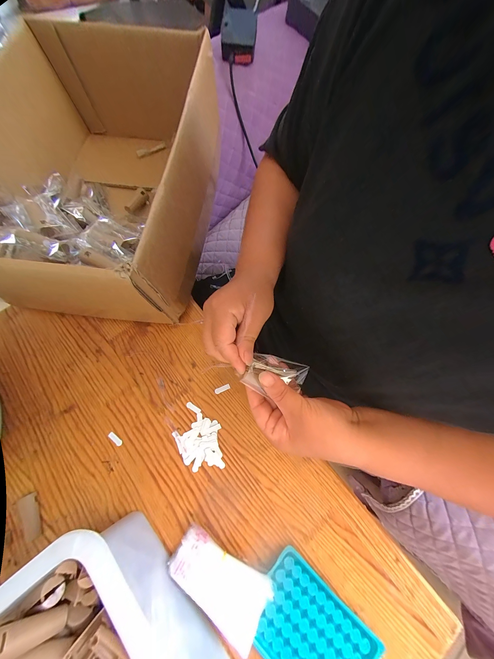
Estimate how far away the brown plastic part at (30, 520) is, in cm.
26.1
